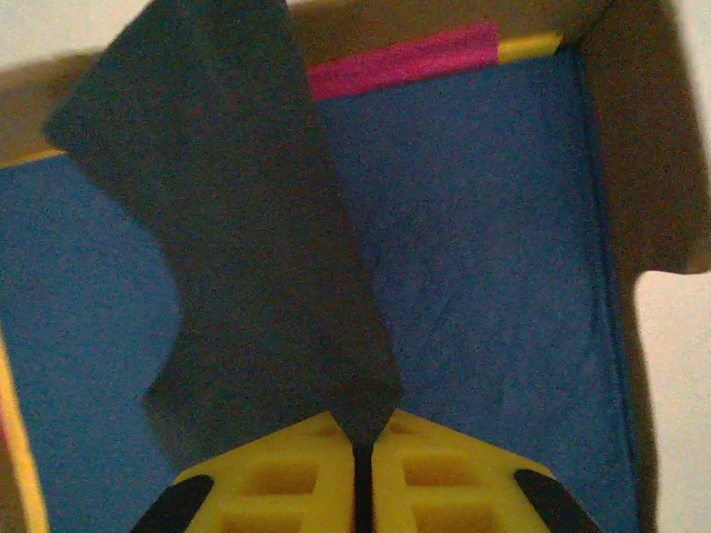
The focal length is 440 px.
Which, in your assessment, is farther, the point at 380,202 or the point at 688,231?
the point at 380,202

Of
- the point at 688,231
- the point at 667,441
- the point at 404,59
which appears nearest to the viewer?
the point at 688,231

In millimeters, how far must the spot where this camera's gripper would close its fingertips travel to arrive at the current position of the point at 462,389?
48

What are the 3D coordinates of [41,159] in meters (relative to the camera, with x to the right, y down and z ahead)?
(-0.104, -0.035, 0.143)

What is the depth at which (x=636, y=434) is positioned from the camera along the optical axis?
0.121 m

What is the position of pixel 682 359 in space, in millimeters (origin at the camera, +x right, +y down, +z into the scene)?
(102, 29, 135)

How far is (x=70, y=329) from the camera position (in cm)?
15.0

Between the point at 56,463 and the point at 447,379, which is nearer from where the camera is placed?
the point at 447,379

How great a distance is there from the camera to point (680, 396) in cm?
13.6

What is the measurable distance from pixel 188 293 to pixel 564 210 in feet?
0.374

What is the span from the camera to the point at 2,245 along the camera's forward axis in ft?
0.491

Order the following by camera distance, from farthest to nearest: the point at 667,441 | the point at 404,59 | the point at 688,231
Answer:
the point at 667,441, the point at 404,59, the point at 688,231

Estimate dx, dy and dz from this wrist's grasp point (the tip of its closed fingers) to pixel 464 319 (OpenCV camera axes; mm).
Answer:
(30, -19, 34)

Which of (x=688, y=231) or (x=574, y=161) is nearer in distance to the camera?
(x=688, y=231)

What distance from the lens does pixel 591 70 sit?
10.9 centimetres

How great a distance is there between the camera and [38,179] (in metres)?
0.144

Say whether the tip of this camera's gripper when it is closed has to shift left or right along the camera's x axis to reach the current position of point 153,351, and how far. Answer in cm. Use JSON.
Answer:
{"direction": "left", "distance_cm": 6.9}

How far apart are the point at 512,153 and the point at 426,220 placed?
3.0cm

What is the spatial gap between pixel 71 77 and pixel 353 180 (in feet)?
0.246

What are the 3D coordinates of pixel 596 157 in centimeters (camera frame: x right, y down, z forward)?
(6.3, -2.9, 11.4)

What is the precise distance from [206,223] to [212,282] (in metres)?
0.018

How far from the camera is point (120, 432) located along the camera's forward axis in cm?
15.2

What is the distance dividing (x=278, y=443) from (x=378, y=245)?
6.8cm

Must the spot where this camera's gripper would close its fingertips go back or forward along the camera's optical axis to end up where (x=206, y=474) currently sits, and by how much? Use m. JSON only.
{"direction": "back", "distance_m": 0.029}

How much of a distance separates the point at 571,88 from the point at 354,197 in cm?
6.5

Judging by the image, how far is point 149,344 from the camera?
0.477 feet

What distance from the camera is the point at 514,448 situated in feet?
0.425
